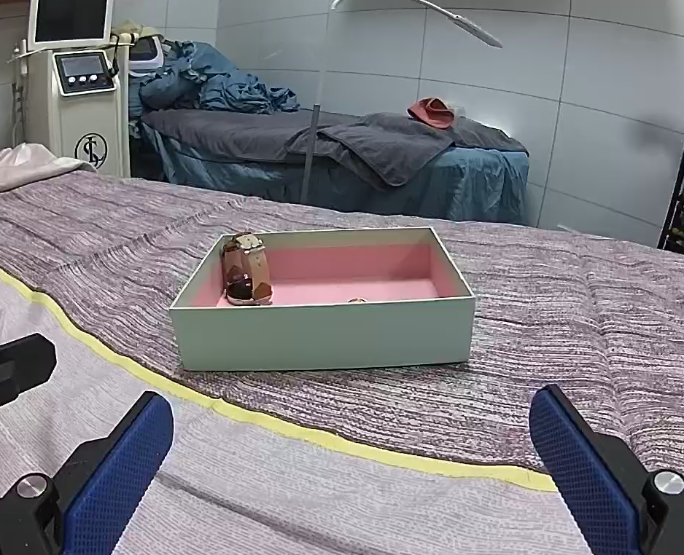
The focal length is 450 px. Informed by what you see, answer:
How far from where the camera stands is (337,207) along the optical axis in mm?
1063

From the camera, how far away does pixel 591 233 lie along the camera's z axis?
51.30 inches

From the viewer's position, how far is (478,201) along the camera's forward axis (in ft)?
3.492

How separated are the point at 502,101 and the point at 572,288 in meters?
1.257

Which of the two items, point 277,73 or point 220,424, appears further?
point 277,73

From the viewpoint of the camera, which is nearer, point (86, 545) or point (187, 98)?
point (86, 545)

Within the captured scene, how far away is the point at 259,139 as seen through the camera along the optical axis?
4.199 feet

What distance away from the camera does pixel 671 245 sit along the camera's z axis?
0.736 meters

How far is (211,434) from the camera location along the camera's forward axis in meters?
0.236

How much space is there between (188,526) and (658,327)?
369 mm

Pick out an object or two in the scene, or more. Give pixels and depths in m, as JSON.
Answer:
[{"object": "tan strap", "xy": [245, 271], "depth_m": 0.373}]

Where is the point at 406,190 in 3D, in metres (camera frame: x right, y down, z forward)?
(0.147, -0.198, 0.999)

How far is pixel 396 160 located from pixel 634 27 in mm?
911

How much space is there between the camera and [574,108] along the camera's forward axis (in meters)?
1.225

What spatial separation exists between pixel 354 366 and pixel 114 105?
1.549 metres

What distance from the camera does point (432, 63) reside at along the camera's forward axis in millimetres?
1573

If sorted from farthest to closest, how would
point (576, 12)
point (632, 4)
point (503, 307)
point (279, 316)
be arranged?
1. point (576, 12)
2. point (632, 4)
3. point (503, 307)
4. point (279, 316)

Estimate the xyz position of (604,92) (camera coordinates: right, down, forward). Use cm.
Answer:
(81.6, -57.3, 113.5)
